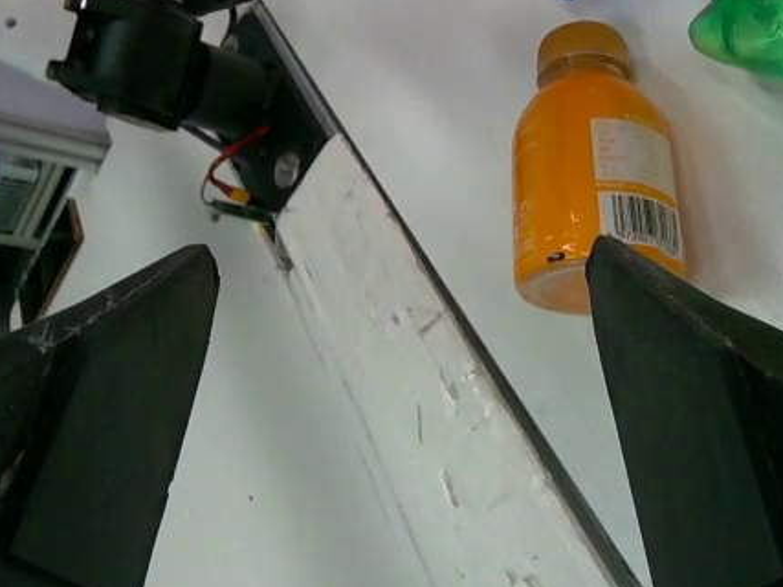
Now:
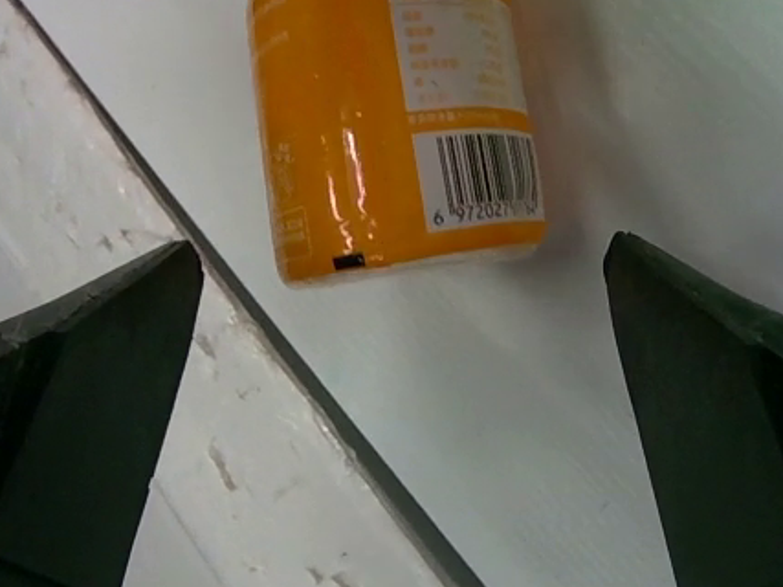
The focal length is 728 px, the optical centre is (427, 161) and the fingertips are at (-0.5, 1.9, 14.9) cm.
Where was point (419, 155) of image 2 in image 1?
[601, 202]
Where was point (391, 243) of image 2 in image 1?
[581, 246]
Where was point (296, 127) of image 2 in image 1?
[533, 190]
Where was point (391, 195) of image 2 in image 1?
[583, 222]
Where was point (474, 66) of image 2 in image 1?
[637, 162]
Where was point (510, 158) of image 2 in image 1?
[657, 214]
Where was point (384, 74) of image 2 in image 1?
[584, 160]
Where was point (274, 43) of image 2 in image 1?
[525, 149]
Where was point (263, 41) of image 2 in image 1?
[519, 151]
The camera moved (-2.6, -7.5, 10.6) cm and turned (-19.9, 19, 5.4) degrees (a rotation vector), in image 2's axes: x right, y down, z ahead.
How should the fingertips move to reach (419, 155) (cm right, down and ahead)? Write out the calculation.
Match in image 1: (601, 202)
Lens distortion: small
Without the rotation = (601, 202) rotated by (19.9, -19, -5.4) degrees = (347, -63)
Parallax in y = -63 − 155 = -218 px
Pixels from centre = -63 − 161 = -224 px
Depth = (focal length × move down − pixels from centre × move ahead) ÷ parallax = (728 × (-7.5) − (-224) × 10.6) ÷ (-218) = (-5460 − (-2374.4)) ÷ (-218) = -3085.6 ÷ (-218) = 14.2 cm
Right of the camera = (x − centre x) × depth ÷ focal length = (419 − 427) × 14.2 ÷ 728 = -0.2 cm
Down from the camera = (y − centre y) × depth ÷ focal length = (155 − 161) × 14.2 ÷ 728 = -0.1 cm
Offset = (right, down, depth) − fingertips = (-0.2, -0.1, 14.2) − (-0.5, 1.9, 14.9) = (0.3, -2.0, -0.7) cm
Between the fingers? no
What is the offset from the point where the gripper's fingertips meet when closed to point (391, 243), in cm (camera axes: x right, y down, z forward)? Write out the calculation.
Match in image 1: (581, 246)
Lens distortion: small
Without the rotation = (581, 246) rotated by (19.9, -19, -5.4) degrees = (331, -15)
Parallax in y = -15 − 243 = -258 px
Pixels from centre = -15 − 161 = -176 px
Depth = (focal length × move down − pixels from centre × move ahead) ÷ parallax = (728 × (-7.5) − (-176) × 10.6) ÷ (-258) = (-5460 − (-1865.6)) ÷ (-258) = -3594.4 ÷ (-258) = 13.9 cm
Right of the camera = (x − centre x) × depth ÷ focal length = (391 − 427) × 13.9 ÷ 728 = -0.7 cm
Down from the camera = (y − centre y) × depth ÷ focal length = (243 − 161) × 13.9 ÷ 728 = 1.6 cm
Offset = (right, down, depth) − fingertips = (-0.7, 1.6, 13.9) − (-0.5, 1.9, 14.9) = (-0.2, -0.3, -1.0) cm
Between the fingers? maybe
